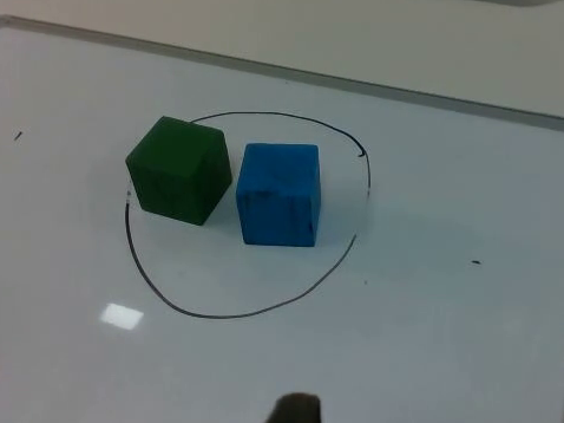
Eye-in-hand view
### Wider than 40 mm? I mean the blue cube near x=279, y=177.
Yep

